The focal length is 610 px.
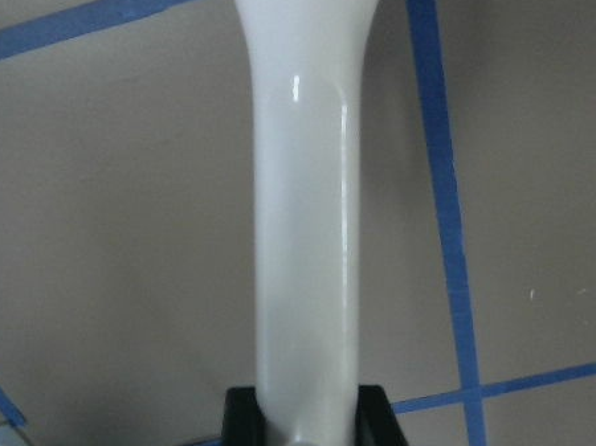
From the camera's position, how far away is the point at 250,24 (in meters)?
0.131

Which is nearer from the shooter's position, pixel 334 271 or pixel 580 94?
pixel 334 271

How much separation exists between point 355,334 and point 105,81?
13.8 centimetres

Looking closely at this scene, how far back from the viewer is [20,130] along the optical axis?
22.7 centimetres

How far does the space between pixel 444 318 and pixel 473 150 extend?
9.4 centimetres

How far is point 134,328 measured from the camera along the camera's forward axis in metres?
0.293

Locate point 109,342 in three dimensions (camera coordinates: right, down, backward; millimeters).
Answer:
(-92, 58, -297)

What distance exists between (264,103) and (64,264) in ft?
0.558

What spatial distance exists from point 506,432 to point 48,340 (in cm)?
25.7

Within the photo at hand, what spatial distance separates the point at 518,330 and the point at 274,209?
219mm

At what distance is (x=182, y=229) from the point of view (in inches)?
10.27

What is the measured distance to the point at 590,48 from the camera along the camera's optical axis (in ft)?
0.747

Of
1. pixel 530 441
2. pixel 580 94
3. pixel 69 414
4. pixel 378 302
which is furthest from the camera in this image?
pixel 530 441

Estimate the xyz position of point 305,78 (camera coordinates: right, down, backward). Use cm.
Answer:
(0.2, -3.0, -12.8)

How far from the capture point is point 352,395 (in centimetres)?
14.2

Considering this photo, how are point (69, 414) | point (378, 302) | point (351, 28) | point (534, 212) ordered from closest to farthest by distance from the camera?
point (351, 28) < point (534, 212) < point (378, 302) < point (69, 414)

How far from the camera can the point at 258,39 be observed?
13.1 cm

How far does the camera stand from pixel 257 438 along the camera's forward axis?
0.140 metres

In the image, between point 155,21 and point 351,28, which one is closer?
point 351,28

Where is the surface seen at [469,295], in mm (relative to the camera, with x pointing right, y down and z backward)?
(81, 34, -296)

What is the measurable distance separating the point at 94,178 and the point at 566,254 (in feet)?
0.689

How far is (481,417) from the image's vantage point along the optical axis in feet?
1.151

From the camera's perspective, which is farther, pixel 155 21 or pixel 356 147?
pixel 155 21
